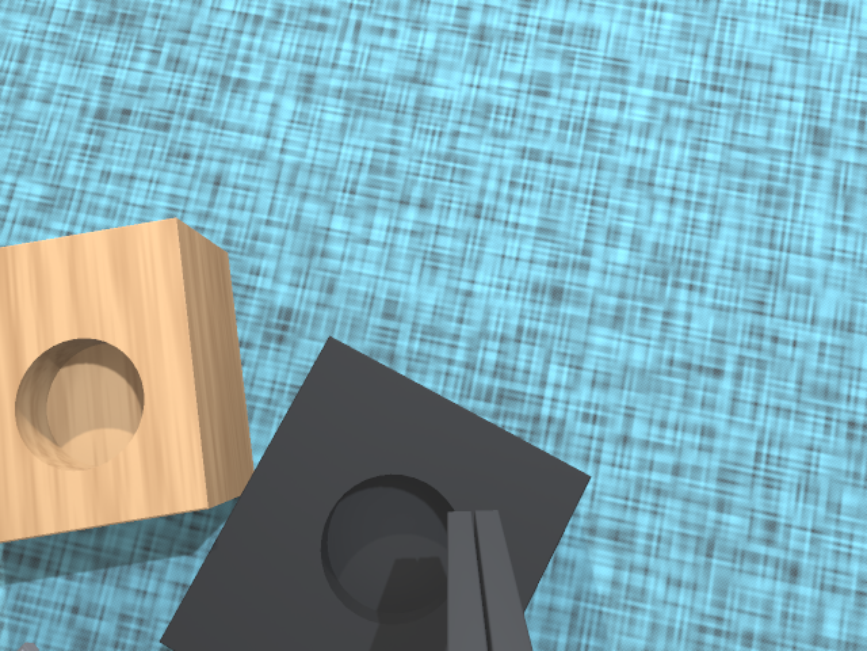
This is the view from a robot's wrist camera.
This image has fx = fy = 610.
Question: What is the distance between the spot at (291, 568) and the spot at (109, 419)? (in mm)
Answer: 74 millimeters

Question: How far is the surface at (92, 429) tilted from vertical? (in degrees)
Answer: 90 degrees

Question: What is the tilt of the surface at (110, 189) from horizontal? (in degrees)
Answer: 0 degrees

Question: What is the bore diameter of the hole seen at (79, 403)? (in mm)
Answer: 38 millimeters

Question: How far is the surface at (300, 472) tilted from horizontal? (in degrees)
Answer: 0 degrees

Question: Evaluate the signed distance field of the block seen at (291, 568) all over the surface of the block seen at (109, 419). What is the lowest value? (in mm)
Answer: 5 millimeters

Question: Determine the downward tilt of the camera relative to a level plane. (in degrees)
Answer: 82 degrees

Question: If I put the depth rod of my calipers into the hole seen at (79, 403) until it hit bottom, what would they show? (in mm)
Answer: 14 millimeters

